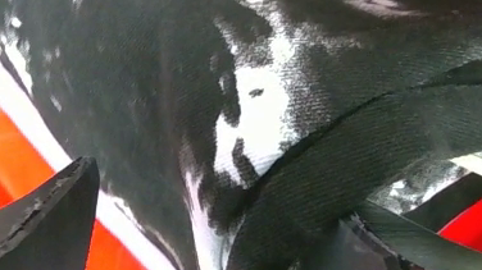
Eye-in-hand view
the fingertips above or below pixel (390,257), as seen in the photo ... above
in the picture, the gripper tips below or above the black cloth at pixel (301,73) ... below
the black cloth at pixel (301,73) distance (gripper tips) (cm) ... 5.4
